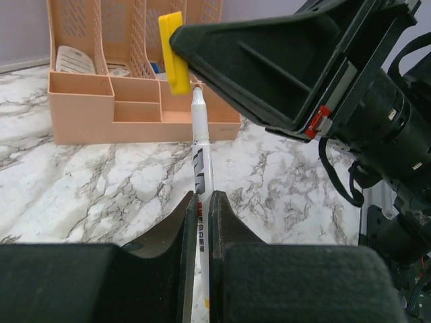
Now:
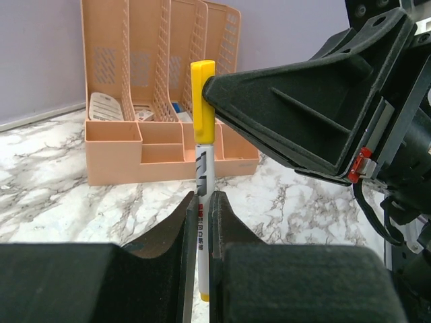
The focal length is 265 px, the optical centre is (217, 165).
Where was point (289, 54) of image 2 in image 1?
[277, 13]
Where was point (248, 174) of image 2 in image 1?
[229, 139]
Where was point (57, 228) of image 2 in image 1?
[18, 187]
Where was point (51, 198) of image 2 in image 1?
[11, 156]
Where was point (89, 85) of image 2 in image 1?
[56, 37]
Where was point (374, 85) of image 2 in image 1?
moved
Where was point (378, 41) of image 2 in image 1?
moved
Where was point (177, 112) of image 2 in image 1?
[156, 72]
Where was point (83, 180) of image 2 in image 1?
[49, 138]
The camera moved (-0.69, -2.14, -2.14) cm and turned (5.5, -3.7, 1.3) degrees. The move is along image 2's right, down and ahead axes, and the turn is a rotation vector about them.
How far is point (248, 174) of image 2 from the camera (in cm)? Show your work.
In image 1: (229, 139)
Lens distortion: small
Without the rotation = (229, 139) rotated by (-5.5, 3.7, -1.3) degrees = (246, 164)
Disparity in y = 164 − 174 = -10 px
Pixels from centre = 164 − 165 = -1 px
Depth = (focal length × move down − pixels from centre × move ahead) ÷ disparity = (265 × (-2.14) − (-1) × (-2.14)) ÷ (-10) = (-567.1 − 2.14) ÷ (-10) = -569.24 ÷ (-10) = 56.9 cm
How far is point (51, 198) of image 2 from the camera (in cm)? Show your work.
In image 1: (11, 156)
Lens distortion: small
Without the rotation = (11, 156) rotated by (-5.5, 3.7, -1.3) degrees = (37, 186)
Disparity in x = 37 − 51 = -14 px
Pixels from centre = 37 − 217 = -180 px
Depth = (focal length × move right − pixels from centre × move ahead) ÷ disparity = (265 × (-0.69) − (-180) × (-2.14)) ÷ (-14) = (-182.85 − 385.2) ÷ (-14) = -568.05 ÷ (-14) = 40.6 cm
